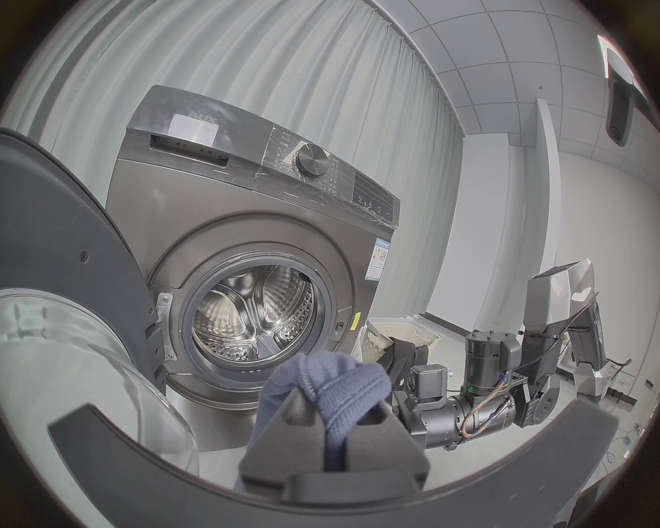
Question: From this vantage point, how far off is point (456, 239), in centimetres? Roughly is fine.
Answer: Roughly 207 cm.

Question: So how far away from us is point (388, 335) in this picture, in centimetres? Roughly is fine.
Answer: Somewhere near 97 cm.

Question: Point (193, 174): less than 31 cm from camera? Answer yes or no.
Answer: yes

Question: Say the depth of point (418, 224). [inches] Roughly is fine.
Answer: 63 in, roughly.

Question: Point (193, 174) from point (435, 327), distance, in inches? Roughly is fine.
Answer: Roughly 103 in.

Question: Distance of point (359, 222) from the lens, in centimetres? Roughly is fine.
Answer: Somewhere near 39 cm.

